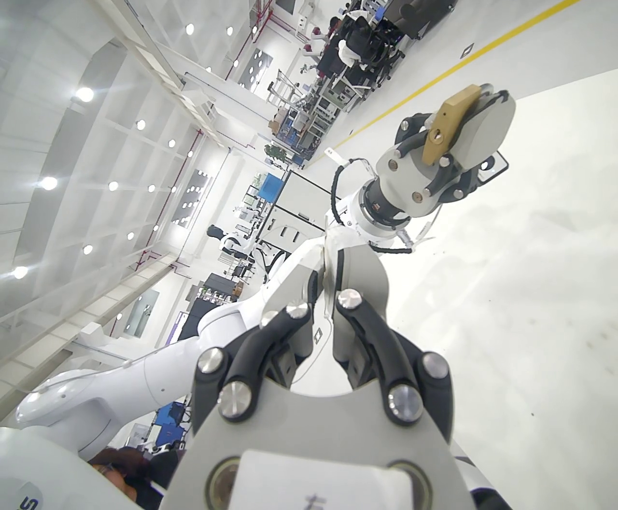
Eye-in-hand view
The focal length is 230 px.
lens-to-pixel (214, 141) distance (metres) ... 6.15
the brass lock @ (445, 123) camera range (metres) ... 0.15
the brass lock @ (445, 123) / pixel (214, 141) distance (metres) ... 7.14
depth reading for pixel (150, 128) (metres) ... 4.30
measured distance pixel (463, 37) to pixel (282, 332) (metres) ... 3.25
